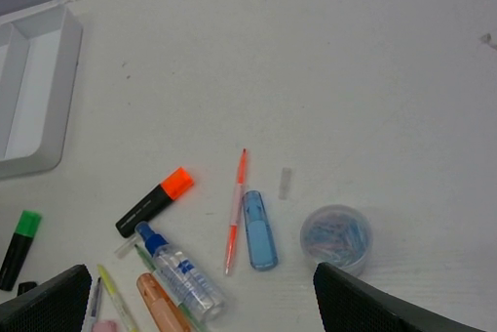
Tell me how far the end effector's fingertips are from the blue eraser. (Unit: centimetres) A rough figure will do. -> Around 24 cm.
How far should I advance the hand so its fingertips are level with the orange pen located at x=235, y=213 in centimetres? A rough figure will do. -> Around 19 cm.
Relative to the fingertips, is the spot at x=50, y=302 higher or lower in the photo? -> Lower.
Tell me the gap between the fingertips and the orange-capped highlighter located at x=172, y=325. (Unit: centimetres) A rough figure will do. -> Around 26 cm.
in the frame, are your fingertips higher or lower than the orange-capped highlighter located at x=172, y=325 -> Higher.
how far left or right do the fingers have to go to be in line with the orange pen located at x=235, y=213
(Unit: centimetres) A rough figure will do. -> 3 cm to the right.
